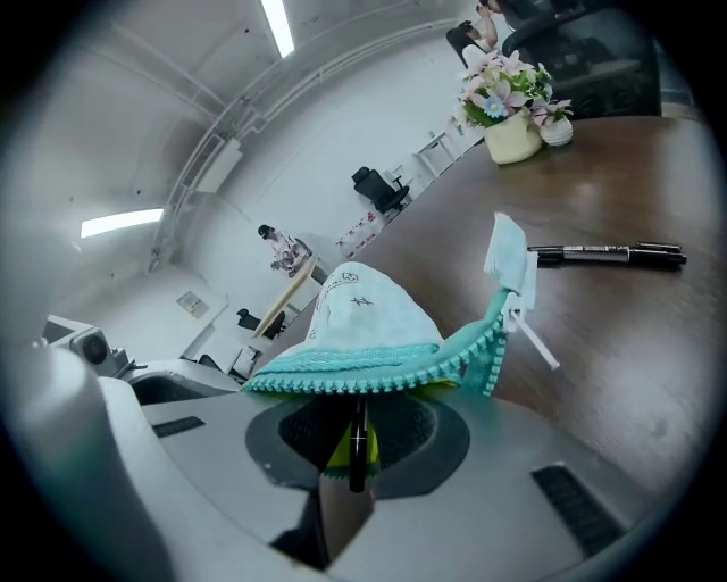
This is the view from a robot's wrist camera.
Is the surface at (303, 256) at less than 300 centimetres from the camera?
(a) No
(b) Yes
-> (b) Yes
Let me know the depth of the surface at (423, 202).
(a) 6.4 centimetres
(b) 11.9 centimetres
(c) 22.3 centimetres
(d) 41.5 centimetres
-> (d) 41.5 centimetres
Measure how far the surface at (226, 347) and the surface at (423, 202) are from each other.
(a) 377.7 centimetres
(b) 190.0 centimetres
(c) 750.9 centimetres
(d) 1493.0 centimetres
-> (a) 377.7 centimetres
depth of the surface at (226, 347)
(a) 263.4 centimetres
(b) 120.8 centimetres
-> (a) 263.4 centimetres
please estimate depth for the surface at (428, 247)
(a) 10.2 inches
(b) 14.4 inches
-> (a) 10.2 inches
